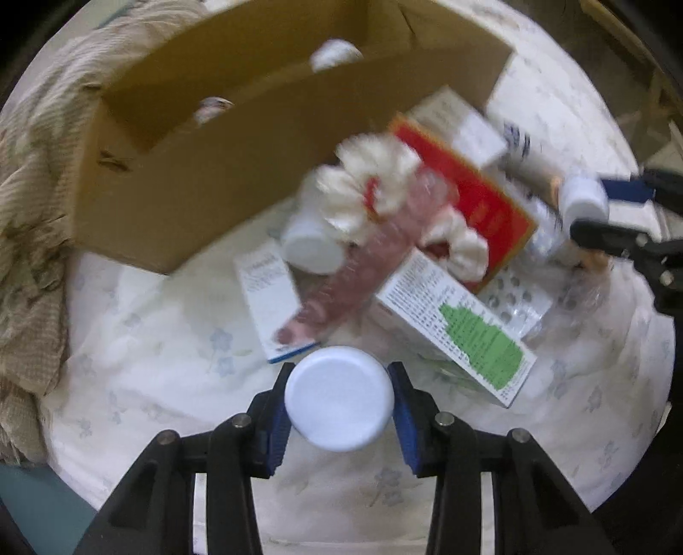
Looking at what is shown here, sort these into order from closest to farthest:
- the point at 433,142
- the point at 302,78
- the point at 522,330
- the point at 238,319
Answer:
1. the point at 302,78
2. the point at 433,142
3. the point at 522,330
4. the point at 238,319

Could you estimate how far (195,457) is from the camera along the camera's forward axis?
0.198 ft

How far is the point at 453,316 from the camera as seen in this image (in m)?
0.10

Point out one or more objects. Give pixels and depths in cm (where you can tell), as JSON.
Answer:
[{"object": "green-and-white box", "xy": [465, 329], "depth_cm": 9.6}, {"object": "white round jar", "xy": [340, 399]}]

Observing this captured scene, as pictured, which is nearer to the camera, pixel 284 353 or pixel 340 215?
pixel 340 215

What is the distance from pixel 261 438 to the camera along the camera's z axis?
7.1 cm

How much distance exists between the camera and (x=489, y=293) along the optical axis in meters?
0.14

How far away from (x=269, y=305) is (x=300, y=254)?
0.103ft

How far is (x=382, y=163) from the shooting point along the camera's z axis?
0.09 metres

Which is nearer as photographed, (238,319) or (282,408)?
(282,408)

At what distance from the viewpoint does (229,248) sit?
0.17m

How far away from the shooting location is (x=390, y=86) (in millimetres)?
101

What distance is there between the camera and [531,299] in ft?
0.43

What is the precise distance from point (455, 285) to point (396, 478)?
122 mm

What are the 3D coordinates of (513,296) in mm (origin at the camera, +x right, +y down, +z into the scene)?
(103, -2, 135)

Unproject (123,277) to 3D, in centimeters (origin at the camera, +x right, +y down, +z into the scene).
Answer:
(-19.1, -1.9, 17.1)

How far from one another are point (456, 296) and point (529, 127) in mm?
231

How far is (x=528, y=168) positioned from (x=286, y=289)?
0.20 meters
